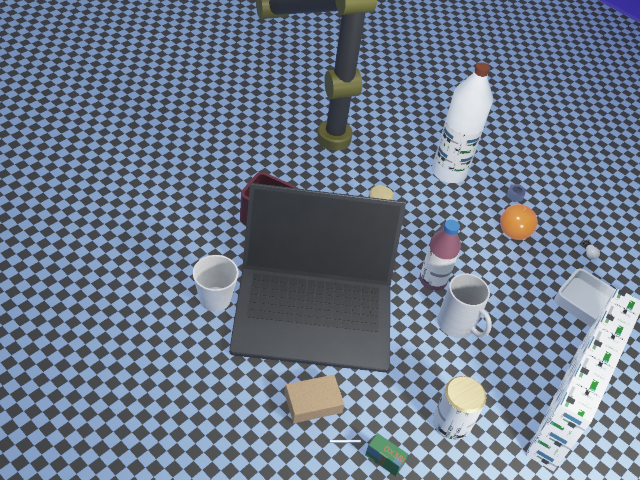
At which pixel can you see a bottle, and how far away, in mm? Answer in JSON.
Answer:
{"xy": [463, 126], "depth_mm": 1773}

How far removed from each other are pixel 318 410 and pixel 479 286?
0.416 metres

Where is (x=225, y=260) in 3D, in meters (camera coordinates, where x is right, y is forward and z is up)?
(-0.187, 1.571, -0.041)

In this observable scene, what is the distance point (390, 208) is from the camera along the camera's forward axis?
5.199 ft

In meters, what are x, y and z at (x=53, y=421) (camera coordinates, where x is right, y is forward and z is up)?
(-0.470, 1.397, -0.320)

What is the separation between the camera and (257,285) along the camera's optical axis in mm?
1625

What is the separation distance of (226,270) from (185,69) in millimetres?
727

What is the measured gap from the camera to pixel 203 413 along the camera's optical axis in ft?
4.719

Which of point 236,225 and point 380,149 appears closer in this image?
point 236,225

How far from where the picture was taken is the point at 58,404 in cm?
141.9

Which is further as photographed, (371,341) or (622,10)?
(622,10)

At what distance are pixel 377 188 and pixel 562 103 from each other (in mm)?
770

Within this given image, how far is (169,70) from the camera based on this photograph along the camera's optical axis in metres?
2.068

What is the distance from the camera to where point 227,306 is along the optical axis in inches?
62.86

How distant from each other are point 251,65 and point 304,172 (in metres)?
0.419

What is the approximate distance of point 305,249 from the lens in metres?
1.628

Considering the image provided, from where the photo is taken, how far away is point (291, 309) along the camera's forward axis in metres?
1.595
